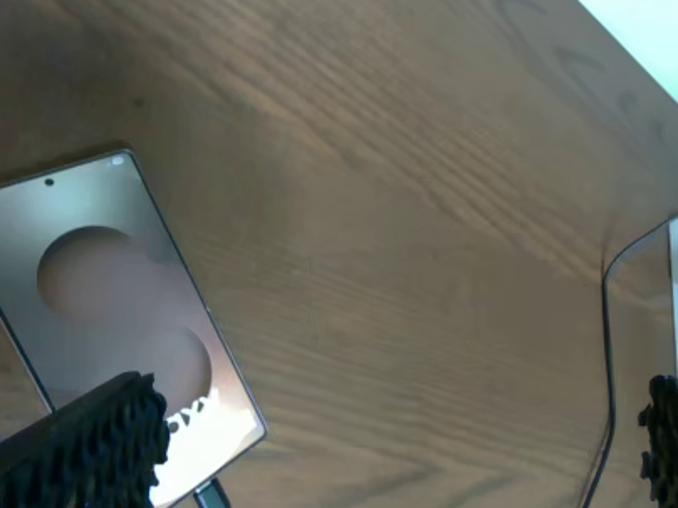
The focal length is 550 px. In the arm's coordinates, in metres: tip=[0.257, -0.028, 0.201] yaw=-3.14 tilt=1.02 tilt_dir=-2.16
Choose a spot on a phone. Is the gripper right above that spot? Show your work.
Phone: pixel (64, 237)
Spot straight below the gripper: (95, 397)
Offset right in the picture ≈ -0.027 m
Offset up in the picture ≈ 0.067 m
Picture right, in the arm's axes = (cos(yaw), sin(yaw)) = (cos(-3.14), sin(-3.14)) = (-1.000, -0.002)
Picture up, in the arm's axes = (-sin(yaw), cos(yaw)) = (0.002, -1.000)
Move = offset right × picture right + offset up × picture up = -0.027 × (-1.000, -0.002) + 0.067 × (0.002, -1.000) = (0.027, -0.067) m
Goal = tip + move = (0.257, -0.028) + (0.027, -0.067) = (0.284, -0.095) m
Distance to move = √(0.027² + (-0.067)²) = 0.072 m
Lined up (within 0.02 m)? 0.072 ≥ 0.02, so no
